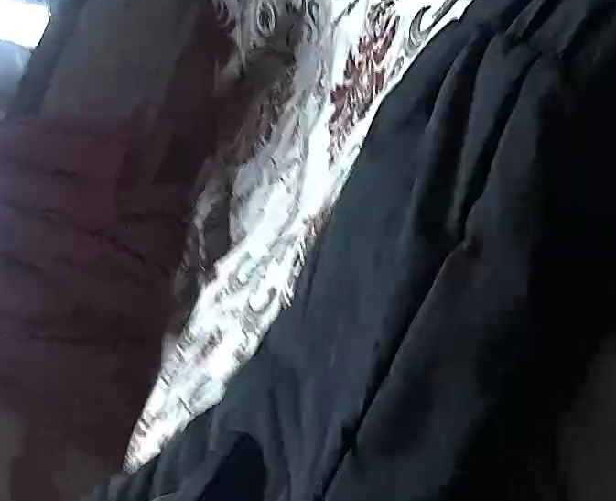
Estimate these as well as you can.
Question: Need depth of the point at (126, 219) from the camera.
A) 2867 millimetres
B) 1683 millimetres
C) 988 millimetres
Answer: C

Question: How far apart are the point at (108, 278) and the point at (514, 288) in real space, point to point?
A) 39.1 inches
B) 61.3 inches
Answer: A

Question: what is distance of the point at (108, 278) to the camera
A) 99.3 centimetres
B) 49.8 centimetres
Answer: A

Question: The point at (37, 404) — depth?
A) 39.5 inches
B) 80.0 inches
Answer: A

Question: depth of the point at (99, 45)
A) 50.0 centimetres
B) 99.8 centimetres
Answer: B

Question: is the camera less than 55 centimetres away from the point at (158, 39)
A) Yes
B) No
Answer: B

